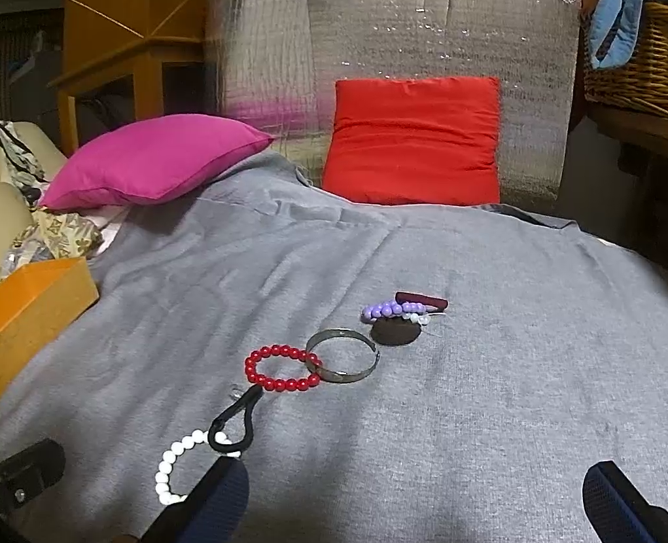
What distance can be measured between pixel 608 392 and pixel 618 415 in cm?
2.7

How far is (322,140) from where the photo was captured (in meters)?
1.10

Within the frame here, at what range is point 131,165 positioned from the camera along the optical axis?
62.5cm

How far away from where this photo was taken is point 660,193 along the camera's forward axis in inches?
31.23

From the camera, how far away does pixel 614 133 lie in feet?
2.27

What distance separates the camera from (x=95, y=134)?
113.7 cm

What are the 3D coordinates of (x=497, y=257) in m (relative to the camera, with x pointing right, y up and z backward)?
(0.217, 0.023, -0.510)

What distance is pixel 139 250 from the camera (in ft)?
2.13

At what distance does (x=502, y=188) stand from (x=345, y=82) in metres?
0.50

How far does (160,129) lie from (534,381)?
30.59 inches

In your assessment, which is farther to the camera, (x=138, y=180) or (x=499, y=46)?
(x=499, y=46)

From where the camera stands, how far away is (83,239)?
2.287 ft

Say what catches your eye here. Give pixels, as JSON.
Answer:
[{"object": "white bead bracelet", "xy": [174, 466]}, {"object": "purple bead bracelet", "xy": [388, 311]}, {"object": "silver bangle", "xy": [343, 356]}, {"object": "red bead bracelet", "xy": [280, 369]}]

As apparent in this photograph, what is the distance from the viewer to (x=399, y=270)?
19.13 inches

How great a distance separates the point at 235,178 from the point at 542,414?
67.2 cm

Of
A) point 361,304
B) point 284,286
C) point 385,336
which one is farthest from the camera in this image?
point 284,286

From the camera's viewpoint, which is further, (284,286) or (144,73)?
(144,73)

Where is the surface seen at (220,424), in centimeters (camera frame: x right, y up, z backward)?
(-8.7, -10.7, -27.1)
